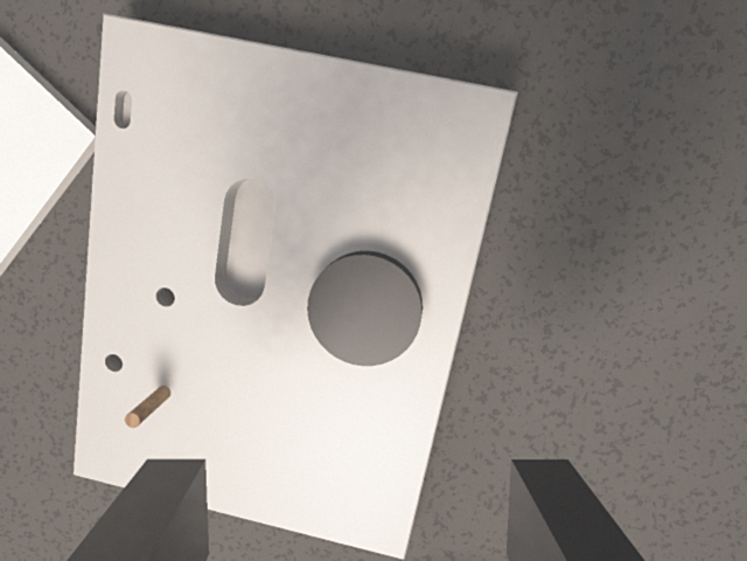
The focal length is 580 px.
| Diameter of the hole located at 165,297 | 6 mm |
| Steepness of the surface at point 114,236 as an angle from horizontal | 0° |
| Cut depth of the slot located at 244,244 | 9 mm |
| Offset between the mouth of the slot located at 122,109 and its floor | 4 mm |
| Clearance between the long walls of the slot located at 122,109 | 5 mm |
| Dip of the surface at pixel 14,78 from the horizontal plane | 0° |
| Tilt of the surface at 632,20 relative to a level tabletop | 0° |
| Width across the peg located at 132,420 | 4 mm |
